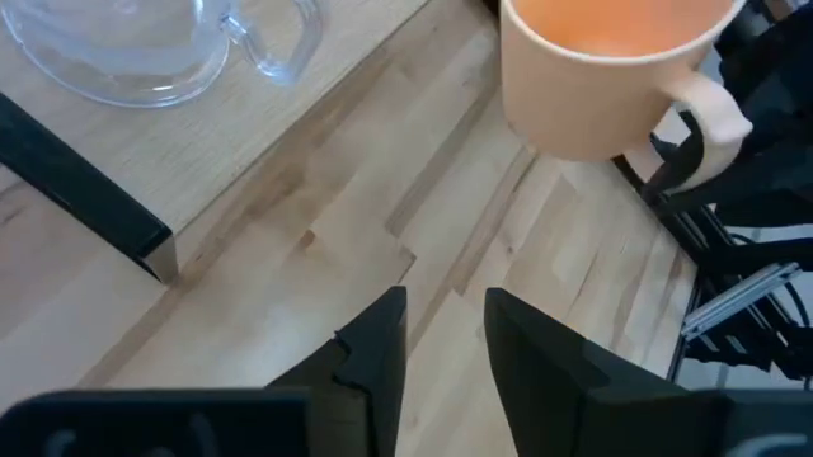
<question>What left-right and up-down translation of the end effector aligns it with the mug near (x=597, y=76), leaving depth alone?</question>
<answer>right: 5.8 cm, then up: 5.8 cm</answer>
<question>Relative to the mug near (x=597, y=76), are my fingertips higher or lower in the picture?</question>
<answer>lower</answer>
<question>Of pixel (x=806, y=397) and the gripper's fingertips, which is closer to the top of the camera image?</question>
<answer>the gripper's fingertips</answer>
